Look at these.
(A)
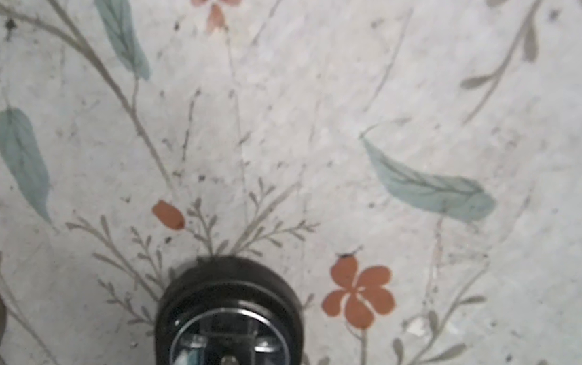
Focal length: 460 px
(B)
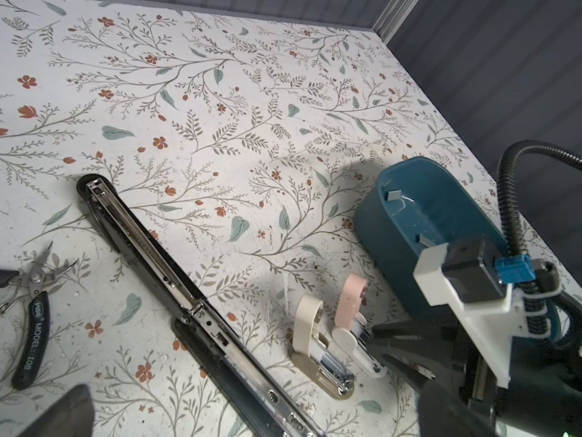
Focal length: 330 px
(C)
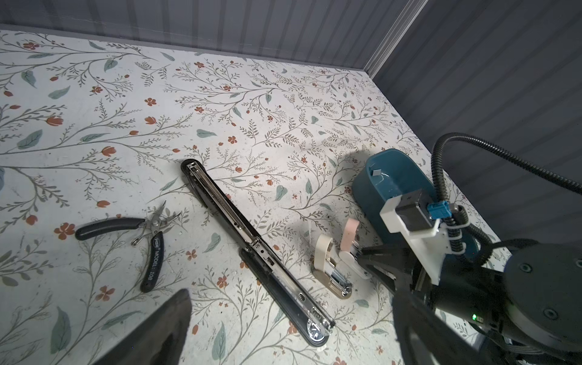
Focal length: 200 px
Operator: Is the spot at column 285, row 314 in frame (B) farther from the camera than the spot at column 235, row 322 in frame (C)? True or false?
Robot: true
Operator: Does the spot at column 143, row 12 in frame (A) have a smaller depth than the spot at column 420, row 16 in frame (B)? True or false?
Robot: true
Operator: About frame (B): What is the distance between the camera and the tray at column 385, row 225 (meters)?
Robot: ~0.377 meters
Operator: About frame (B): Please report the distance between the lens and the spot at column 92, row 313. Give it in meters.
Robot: ~0.244 meters
